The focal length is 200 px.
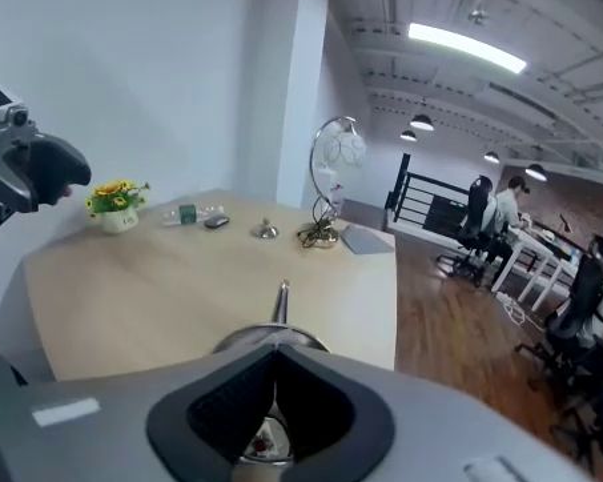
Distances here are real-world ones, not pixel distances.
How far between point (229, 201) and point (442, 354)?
1750mm

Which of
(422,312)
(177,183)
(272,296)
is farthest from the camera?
(422,312)

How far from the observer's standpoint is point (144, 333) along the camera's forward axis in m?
0.26

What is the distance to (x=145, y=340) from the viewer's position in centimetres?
25.3

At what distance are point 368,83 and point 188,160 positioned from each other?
15.840 ft

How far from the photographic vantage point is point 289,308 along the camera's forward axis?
15.50 inches

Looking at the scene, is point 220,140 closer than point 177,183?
No

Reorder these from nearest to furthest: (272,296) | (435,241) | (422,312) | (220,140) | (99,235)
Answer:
1. (272,296)
2. (99,235)
3. (220,140)
4. (422,312)
5. (435,241)

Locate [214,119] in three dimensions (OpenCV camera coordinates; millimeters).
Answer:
(-458, -675, 947)

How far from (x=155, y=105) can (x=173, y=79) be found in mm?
159

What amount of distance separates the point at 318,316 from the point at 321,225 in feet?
1.13

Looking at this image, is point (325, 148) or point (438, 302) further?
point (438, 302)

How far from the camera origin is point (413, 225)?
358.3 cm

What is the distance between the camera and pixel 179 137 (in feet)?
2.59

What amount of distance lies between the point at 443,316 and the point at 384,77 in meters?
4.77

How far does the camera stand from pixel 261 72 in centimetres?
103.8

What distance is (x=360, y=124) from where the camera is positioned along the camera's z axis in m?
4.79

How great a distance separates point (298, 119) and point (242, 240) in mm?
1132

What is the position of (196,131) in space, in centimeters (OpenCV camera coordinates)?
(-51.9, -56.5, 86.6)

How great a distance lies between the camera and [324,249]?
2.119ft

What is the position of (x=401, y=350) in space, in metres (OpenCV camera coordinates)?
(0.703, 0.745, 1.225)

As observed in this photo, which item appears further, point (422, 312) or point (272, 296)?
point (422, 312)

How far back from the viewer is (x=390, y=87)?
371.3 centimetres
